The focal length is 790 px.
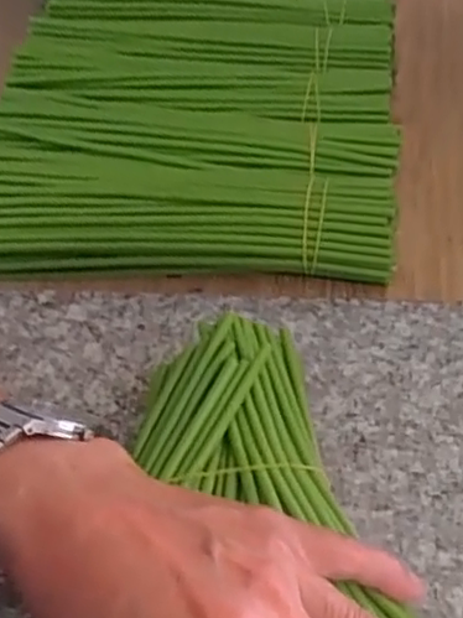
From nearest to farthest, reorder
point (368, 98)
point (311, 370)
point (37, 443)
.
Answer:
point (37, 443)
point (311, 370)
point (368, 98)

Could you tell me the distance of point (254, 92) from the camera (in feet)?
1.834

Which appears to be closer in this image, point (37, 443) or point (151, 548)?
point (151, 548)

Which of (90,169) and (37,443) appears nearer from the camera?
(37,443)

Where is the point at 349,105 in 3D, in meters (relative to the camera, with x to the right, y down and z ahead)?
(0.081, -0.136, 0.541)

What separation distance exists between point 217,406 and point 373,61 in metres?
0.329

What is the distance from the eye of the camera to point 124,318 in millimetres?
464

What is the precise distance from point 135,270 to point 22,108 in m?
0.145

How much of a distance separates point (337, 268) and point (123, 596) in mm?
269

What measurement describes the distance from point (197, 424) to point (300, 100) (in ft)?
0.930

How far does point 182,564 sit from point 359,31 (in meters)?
0.478

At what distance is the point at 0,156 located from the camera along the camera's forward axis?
51.5 centimetres

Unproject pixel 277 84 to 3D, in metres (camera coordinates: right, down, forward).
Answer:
(0.034, -0.154, 0.564)

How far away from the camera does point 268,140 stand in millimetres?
504

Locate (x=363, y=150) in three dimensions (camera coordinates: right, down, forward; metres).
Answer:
(0.084, -0.099, 0.501)

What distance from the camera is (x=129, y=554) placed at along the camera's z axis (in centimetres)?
25.9

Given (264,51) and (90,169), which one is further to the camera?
(264,51)

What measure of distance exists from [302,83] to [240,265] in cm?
15.1

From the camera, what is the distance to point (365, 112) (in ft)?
1.754

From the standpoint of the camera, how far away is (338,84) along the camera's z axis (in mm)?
578

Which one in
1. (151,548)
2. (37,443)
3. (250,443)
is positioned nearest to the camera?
(151,548)

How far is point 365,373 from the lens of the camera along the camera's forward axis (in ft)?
1.366

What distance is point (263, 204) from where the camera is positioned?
46.1 cm
